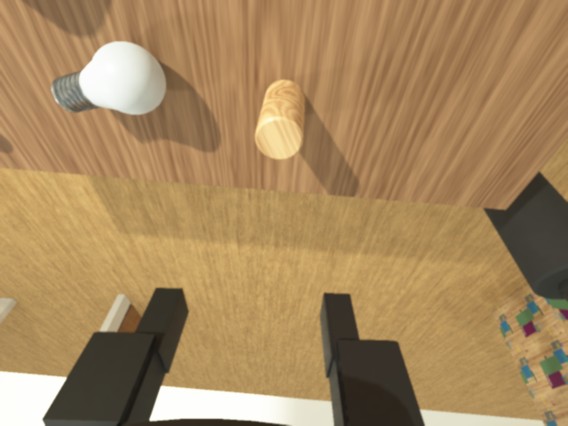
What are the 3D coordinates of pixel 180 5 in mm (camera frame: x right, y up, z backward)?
(-68, 137, -189)

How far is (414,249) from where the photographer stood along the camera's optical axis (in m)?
1.459

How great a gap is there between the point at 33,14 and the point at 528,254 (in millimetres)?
549

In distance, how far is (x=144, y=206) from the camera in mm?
1362

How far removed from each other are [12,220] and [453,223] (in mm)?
2216

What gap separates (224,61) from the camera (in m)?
0.212

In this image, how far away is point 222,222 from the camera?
140.7 centimetres

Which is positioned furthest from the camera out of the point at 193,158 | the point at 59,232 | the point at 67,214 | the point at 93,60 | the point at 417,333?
the point at 417,333

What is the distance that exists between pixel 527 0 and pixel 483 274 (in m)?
1.752

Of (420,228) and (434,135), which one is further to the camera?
(420,228)

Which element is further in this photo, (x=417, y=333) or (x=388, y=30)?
(x=417, y=333)

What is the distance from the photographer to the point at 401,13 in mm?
184

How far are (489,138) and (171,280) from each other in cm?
190.6

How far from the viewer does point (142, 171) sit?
29.2 cm

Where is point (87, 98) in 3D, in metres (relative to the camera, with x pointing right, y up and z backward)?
(-0.140, 0.081, -0.204)

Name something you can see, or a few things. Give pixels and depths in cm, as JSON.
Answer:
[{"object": "cylinder", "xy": [281, 121], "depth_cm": 17.6}, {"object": "bulb", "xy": [114, 82], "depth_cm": 18.2}]

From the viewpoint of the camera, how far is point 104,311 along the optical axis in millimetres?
2250

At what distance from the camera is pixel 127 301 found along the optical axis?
2.055 metres
